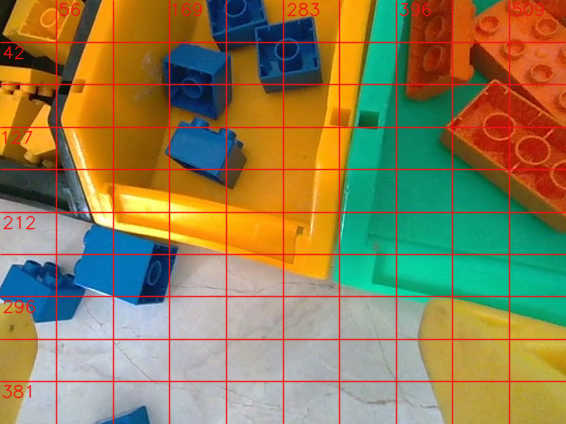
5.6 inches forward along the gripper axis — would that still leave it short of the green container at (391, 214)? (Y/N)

N

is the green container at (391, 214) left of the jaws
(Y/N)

N

